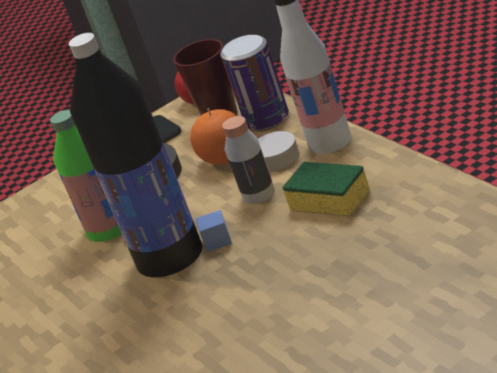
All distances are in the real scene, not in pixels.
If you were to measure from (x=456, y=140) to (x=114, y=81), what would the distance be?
5.116ft

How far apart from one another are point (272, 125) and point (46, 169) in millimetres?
1661

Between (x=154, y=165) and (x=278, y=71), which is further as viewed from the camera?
(x=278, y=71)

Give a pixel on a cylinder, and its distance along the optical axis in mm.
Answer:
(279, 150), 1687 mm

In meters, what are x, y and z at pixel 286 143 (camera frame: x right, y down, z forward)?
(0.051, -0.057, 1.696)

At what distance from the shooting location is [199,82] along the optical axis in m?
1.80

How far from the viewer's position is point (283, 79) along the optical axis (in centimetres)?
337.2

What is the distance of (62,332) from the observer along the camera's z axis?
1.53 meters

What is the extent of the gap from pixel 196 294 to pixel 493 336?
0.38 meters

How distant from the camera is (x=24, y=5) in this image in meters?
4.41

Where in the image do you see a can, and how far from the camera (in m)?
[255, 82], 1.748 m

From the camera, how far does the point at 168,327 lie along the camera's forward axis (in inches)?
58.04

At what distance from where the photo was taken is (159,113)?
6.342 feet

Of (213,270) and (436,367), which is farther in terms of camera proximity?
(213,270)

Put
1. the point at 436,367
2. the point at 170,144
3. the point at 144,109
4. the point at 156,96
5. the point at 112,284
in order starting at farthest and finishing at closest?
the point at 156,96
the point at 170,144
the point at 112,284
the point at 144,109
the point at 436,367

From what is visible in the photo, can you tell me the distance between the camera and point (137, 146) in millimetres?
1473

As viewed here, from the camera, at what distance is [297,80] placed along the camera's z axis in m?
1.64

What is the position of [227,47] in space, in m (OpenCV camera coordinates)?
(-0.028, -0.193, 1.764)

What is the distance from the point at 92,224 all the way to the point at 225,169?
0.657ft
